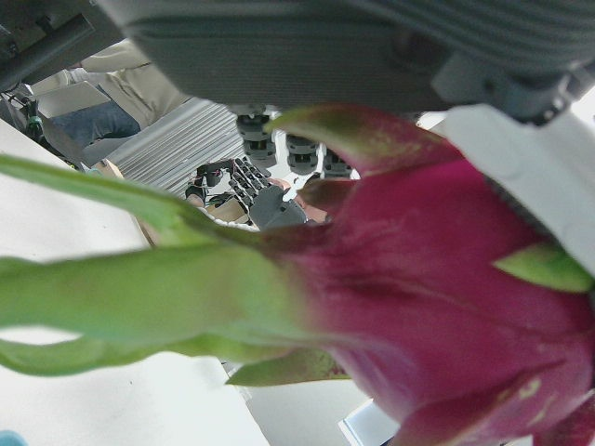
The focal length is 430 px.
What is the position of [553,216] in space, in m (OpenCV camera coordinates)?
(0.047, -0.001, 0.080)

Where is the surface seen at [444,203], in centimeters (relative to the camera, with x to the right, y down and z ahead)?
(3.2, -0.4, 9.5)

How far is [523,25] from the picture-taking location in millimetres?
64

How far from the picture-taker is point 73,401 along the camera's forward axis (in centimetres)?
52.4

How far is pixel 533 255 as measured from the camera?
0.281ft

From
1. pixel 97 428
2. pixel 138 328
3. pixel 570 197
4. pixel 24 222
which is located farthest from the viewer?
pixel 24 222

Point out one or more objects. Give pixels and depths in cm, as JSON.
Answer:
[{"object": "fruit", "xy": [446, 280], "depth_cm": 9.3}]

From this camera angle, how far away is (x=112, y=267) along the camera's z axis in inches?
3.95

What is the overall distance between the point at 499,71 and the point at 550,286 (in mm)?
44

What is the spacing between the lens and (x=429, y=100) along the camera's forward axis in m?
0.10

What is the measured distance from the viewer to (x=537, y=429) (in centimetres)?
9.5

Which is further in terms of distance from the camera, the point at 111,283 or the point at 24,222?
the point at 24,222

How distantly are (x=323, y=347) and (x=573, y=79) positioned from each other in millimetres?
75

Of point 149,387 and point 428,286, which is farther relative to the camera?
point 149,387

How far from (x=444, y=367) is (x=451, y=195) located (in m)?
0.04

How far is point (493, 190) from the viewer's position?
0.309 feet

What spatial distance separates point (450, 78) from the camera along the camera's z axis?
79mm
